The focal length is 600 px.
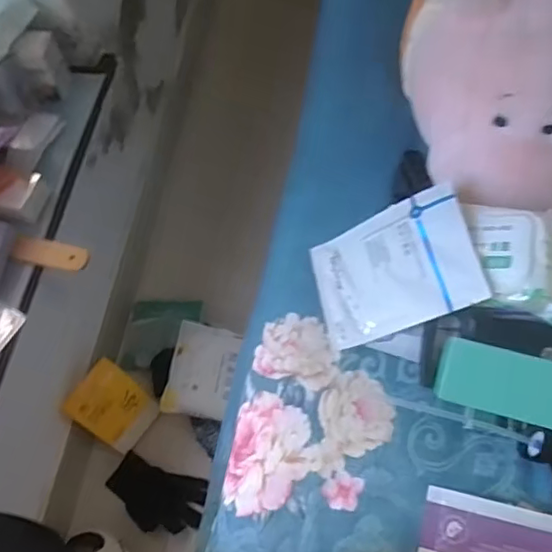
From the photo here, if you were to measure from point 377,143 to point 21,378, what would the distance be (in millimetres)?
525

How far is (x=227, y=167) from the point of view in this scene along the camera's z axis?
111.3 cm

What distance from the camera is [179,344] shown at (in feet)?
3.34

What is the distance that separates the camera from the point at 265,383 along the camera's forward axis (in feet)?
1.86

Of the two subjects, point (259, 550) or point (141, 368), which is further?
point (141, 368)

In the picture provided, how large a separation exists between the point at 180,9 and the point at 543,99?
0.94 metres

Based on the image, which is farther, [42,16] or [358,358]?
[42,16]

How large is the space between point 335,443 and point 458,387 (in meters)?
0.12

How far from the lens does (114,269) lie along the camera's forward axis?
3.357 feet

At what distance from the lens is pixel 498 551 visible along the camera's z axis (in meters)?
0.48

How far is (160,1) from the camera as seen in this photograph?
1141mm

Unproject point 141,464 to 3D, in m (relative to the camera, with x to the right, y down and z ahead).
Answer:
(-0.225, 0.315, 0.985)

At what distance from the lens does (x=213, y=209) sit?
3.676 feet

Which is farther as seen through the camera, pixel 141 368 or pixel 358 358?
pixel 141 368

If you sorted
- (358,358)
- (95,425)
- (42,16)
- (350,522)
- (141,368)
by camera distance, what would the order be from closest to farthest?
(350,522) < (358,358) < (42,16) < (95,425) < (141,368)

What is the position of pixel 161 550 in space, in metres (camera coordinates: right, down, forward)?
(-0.183, 0.439, 0.940)

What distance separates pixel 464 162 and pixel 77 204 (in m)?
0.61

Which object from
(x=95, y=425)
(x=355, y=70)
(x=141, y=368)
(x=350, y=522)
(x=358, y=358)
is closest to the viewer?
(x=350, y=522)

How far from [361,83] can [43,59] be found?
447 millimetres

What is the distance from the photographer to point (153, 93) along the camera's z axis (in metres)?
1.14

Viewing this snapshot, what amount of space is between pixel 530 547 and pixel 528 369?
14.1 cm

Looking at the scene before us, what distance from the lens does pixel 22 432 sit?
77.8 cm

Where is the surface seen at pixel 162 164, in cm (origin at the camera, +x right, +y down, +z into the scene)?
(-24.8, -24.3, 130.4)
